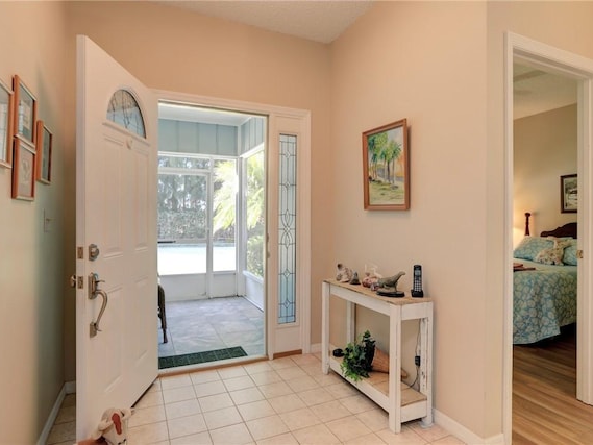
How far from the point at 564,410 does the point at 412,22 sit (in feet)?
9.09

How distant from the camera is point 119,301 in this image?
233 cm

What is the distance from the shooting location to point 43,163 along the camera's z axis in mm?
2060

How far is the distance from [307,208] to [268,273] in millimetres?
692

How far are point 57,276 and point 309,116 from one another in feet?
7.74

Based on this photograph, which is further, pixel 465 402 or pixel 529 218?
pixel 529 218

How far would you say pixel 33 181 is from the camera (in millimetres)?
1857

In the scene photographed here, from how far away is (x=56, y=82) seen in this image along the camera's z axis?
8.00ft

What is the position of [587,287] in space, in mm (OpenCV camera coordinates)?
(1943, 432, 2424)

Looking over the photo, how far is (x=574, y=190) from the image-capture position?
475 cm

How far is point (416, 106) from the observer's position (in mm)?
2454

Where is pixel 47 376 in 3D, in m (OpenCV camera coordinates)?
(-1.46, 0.90, 2.21)

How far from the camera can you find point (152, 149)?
9.14 ft

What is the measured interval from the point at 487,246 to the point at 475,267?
0.14 metres

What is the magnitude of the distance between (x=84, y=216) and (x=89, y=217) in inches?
1.3

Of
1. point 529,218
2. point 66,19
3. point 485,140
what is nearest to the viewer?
point 485,140

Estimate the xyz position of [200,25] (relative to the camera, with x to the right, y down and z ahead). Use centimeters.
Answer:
(-78, -161, 305)

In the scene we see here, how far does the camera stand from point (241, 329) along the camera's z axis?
4.25 metres

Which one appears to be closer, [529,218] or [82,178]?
[82,178]

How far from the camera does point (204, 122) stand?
5.79 m

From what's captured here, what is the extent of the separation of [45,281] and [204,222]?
12.4 ft

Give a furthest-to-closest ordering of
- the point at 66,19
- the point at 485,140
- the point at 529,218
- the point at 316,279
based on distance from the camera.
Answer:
the point at 529,218 > the point at 316,279 > the point at 66,19 > the point at 485,140
